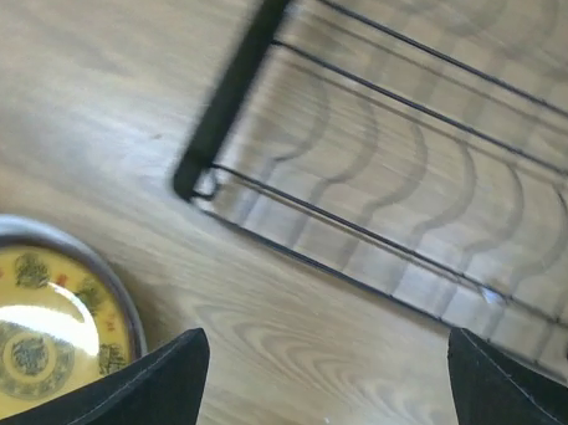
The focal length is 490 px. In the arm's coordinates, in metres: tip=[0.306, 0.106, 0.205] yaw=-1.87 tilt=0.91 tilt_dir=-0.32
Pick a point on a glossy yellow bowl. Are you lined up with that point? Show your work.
Glossy yellow bowl: at (42, 322)
Going straight down, the gripper lands at: (331, 314)
Offset right in the image ~ -0.184 m
Offset up in the image ~ -0.002 m
Image right, in the arm's axes = (cos(yaw), sin(yaw)) = (cos(-1.87), sin(-1.87)) = (-0.295, -0.956)
Image up, in the arm's axes = (-sin(yaw), cos(yaw)) = (0.956, -0.295)
Move = offset right * image right + offset up * image up = -0.184 * (-0.295, -0.956) + (-0.002) * (0.956, -0.295) = (0.052, 0.176) m
New position = tip + move = (0.306, 0.106) + (0.052, 0.176) = (0.358, 0.282) m
Distance to move = sqrt(0.052**2 + 0.176**2) = 0.184 m
Lined up (within 0.02 m)? 0.184 >= 0.02, so no
